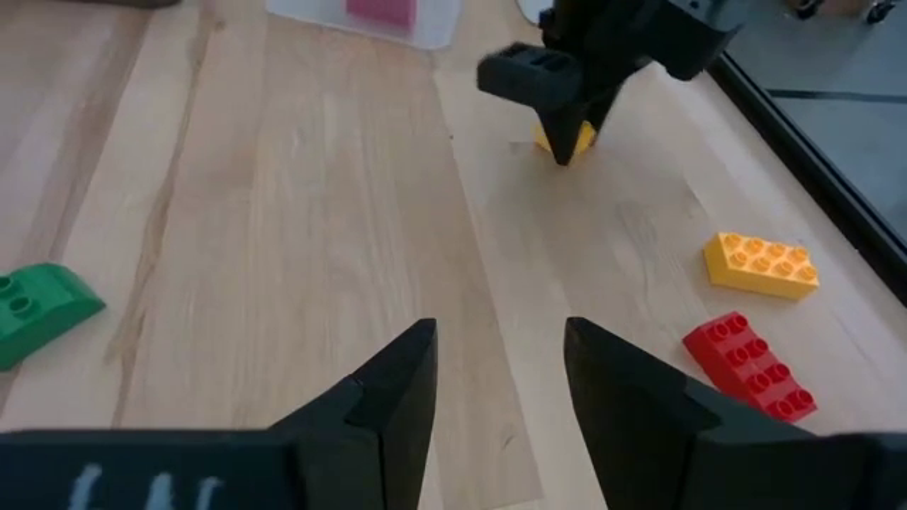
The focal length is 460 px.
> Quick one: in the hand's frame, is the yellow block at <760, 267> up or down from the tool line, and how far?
down by 0.048 m
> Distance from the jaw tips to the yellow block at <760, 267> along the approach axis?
0.167 m
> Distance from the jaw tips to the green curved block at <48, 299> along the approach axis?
0.085 m
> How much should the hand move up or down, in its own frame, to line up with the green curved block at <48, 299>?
down by 0.032 m
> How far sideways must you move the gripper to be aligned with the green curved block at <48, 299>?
left by 0.190 m
